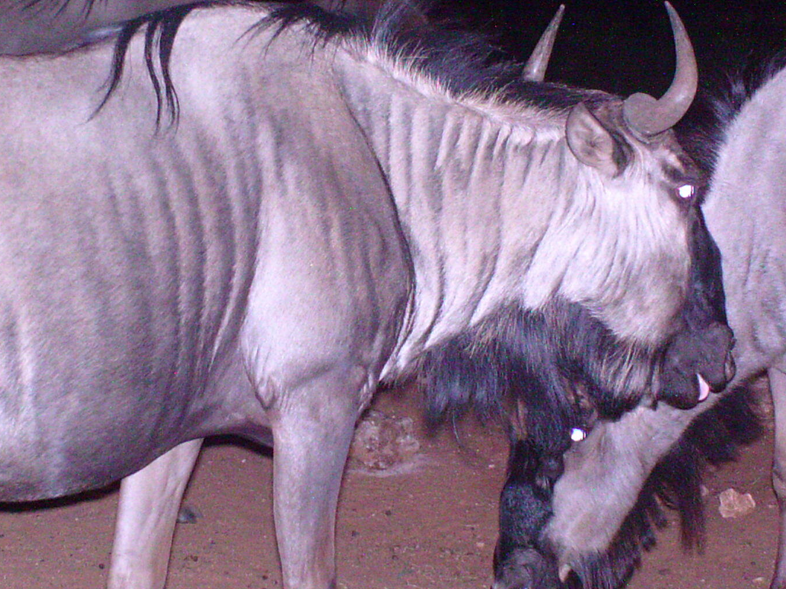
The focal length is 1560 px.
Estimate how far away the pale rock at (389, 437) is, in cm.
628.1
